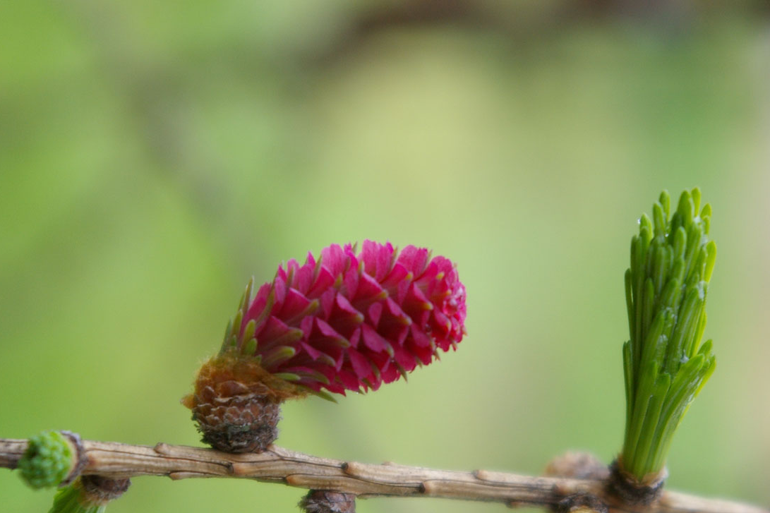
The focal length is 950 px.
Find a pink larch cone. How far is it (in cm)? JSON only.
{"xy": [327, 336], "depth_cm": 5.4}
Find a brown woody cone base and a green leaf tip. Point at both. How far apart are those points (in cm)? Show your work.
Brown woody cone base: at (238, 403), depth ~ 5.7 cm
Green leaf tip: at (665, 326), depth ~ 5.7 cm
Difference in the image plane ~ 2.6 cm
Depth difference = 5.7 - 5.7 = 0.0 cm
Straight-line distance = sqrt(difference in the image plane**2 + depth difference**2) = sqrt(2.6**2 + 0.0**2) = 2.6 cm
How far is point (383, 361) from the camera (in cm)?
5.5
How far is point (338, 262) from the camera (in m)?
0.056
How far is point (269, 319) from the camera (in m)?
0.056
